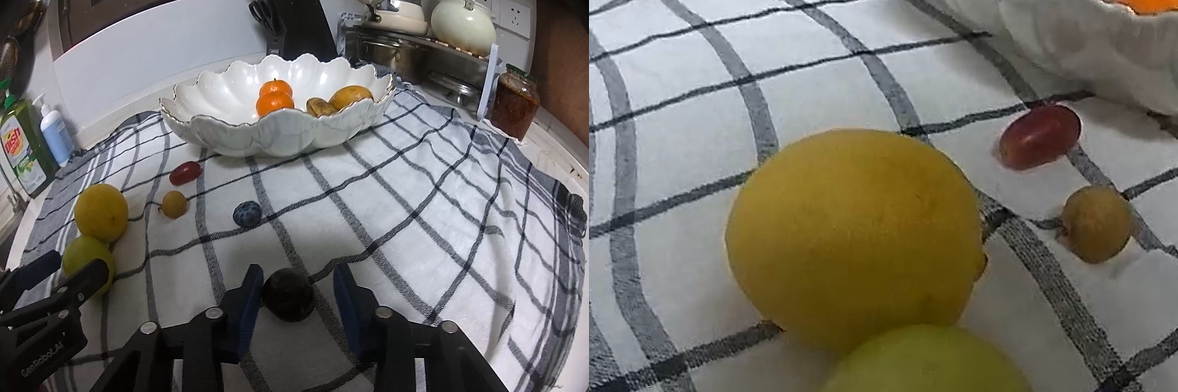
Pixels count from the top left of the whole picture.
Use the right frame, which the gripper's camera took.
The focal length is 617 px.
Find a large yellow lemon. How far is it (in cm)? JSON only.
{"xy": [854, 233], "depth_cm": 12.6}
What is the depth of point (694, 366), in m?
0.157
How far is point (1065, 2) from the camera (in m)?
0.183
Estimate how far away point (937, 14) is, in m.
0.296
